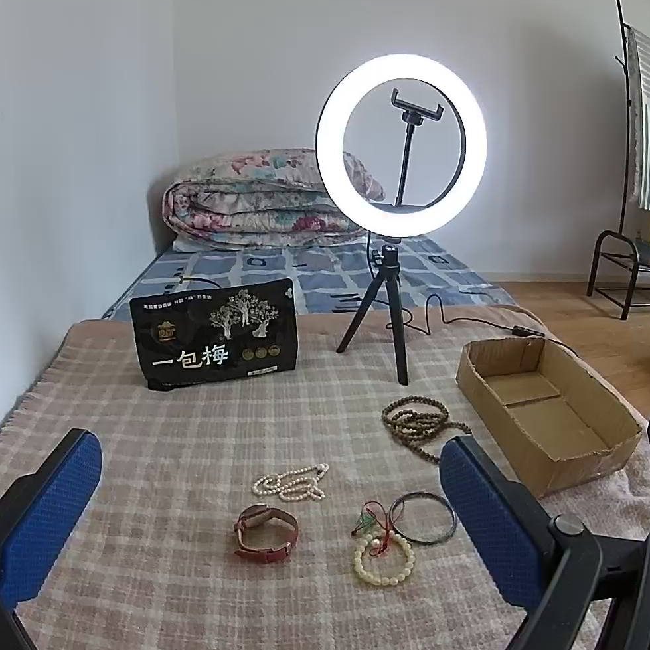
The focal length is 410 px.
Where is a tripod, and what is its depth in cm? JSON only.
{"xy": [414, 113], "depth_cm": 46.0}
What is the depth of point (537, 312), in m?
1.556
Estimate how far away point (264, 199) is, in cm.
131.6
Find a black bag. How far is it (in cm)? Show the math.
Location: (200, 335)
Edges: (137, 346), (295, 323)
Span in the image = √((295 − 137)² + (346 − 323)²) = 160 px
Actual span ≈ 23.3 cm
Depth = focal length × actual span / span in the image = 410 × 23.3 / 160 = 59.7 cm
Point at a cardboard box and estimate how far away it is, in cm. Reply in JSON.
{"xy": [565, 431], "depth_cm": 42.0}
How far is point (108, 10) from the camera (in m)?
0.790
